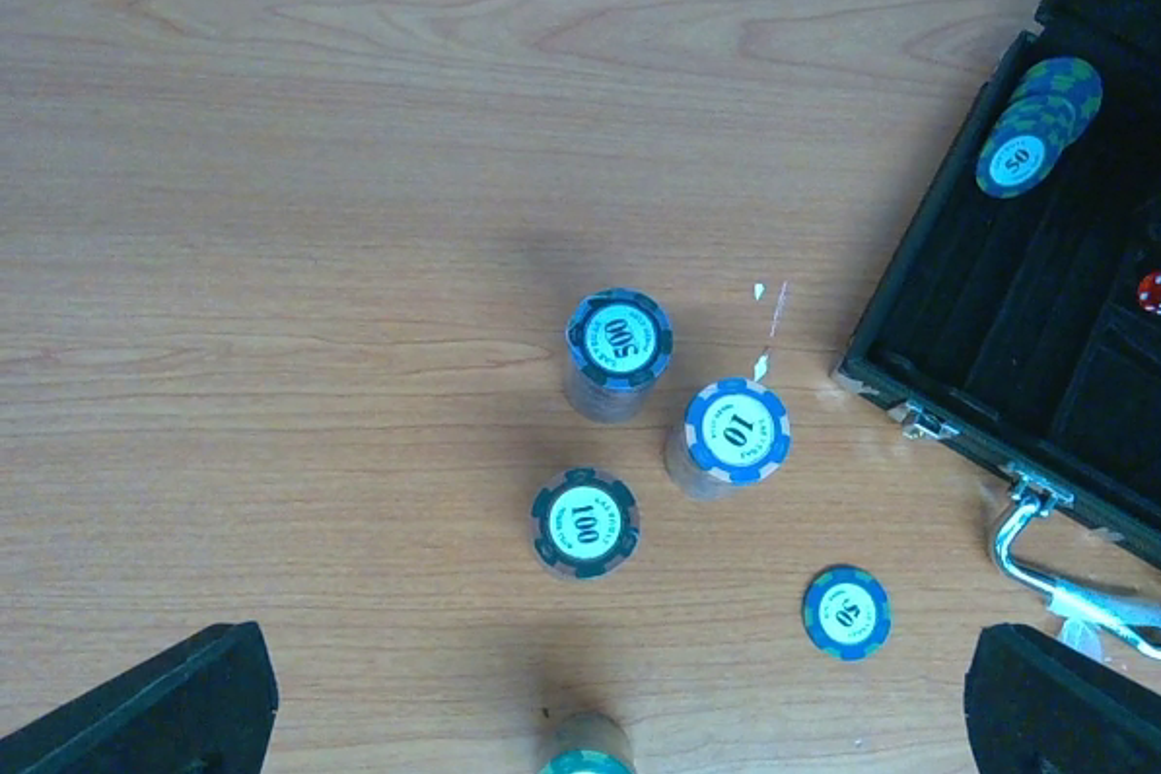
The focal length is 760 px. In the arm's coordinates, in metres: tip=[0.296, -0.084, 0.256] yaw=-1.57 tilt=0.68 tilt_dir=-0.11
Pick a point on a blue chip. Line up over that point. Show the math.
Blue chip: pixel (844, 598)
Spot straight below the gripper: (571, 608)
Error right in the picture ≈ 0.122 m
Error up in the picture ≈ 0.005 m
Picture right, in the arm's axes = (cos(yaw), sin(yaw)) = (cos(-1.57), sin(-1.57)) = (0.001, -1.000)
Picture up, in the arm's axes = (-sin(yaw), cos(yaw)) = (1.000, 0.001)
Move = error right * picture right + error up * picture up = 0.122 * (0.001, -1.000) + 0.005 * (1.000, 0.001) = (0.005, -0.122) m
New position = tip + move = (0.296, -0.084) + (0.005, -0.122) = (0.301, -0.206) m
Distance to move = sqrt(0.005^2 + (-0.122)^2) = 0.122 m
Lined up already (within 0.02 m)? 0.122 >= 0.02, so no
